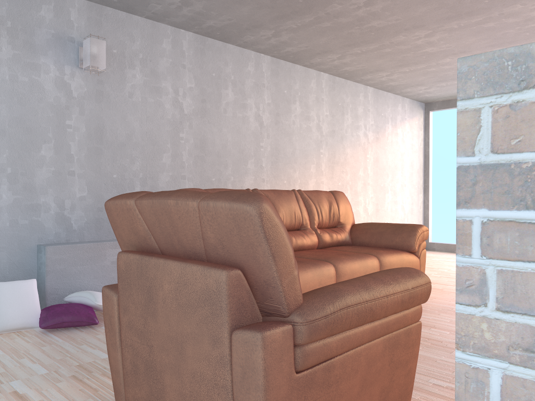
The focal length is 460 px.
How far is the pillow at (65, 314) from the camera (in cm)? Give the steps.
Edge pixels: (39, 318), (95, 314)
Actual size: about 39.4 cm
Size in pixels = sqrt((95 - 39)^2 + (318 - 314)^2) = 56 px
Distance = focal length * actual size / size in pixels = 460 * 39.4 / 56 = 323.6 cm
